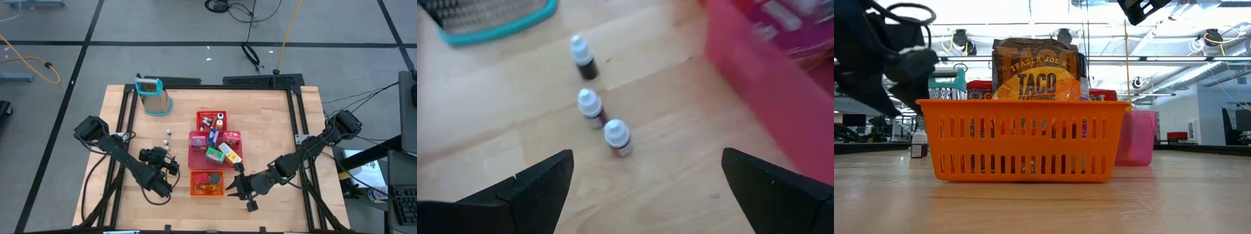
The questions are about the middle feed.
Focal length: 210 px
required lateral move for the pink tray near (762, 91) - right
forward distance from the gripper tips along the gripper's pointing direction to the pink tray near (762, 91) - 0.06 m
